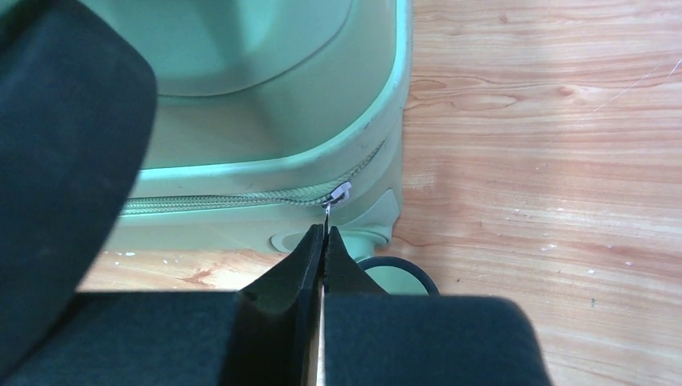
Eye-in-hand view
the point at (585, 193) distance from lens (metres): 0.208
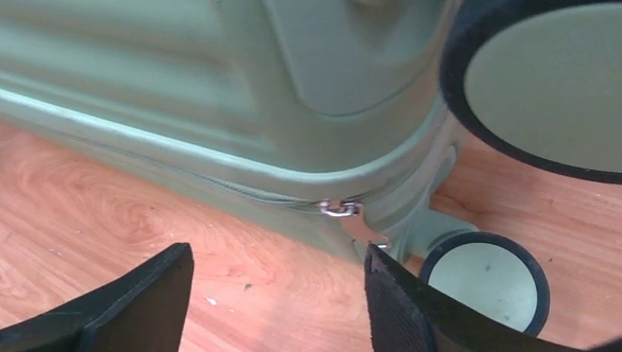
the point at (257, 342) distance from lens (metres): 0.266
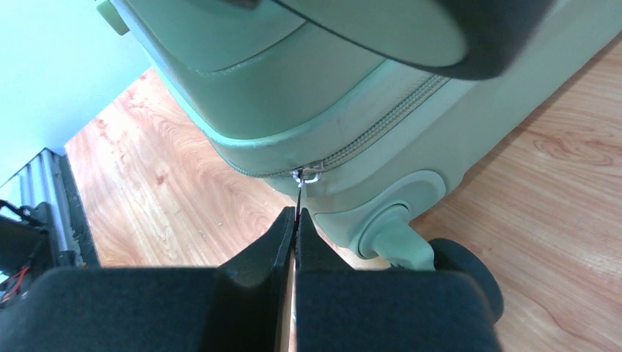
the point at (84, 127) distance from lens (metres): 0.628
